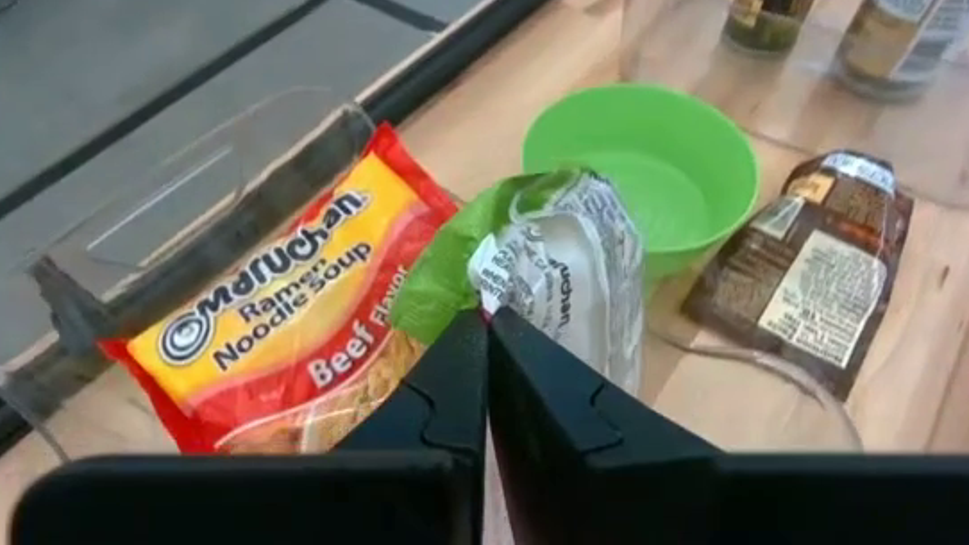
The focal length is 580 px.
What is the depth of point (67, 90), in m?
1.975
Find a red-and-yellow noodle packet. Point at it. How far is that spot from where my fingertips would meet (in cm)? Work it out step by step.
Where the fingertips would meet: pixel (491, 330), depth ~ 11.0 cm
Red-and-yellow noodle packet: pixel (274, 363), depth ~ 20.1 cm
Forward = object depth - fingertip depth = 20.1 - 11.0 = 9.1 cm
Right of the fingertips ~ -6.7 cm
Down from the fingertips ~ 2.8 cm
Distance = sqrt(forward**2 + right**2 + down**2) = sqrt(9.1**2 + (-6.7)**2 + 2.8**2) = 11.6 cm
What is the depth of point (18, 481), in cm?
26.4
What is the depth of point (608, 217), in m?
0.132
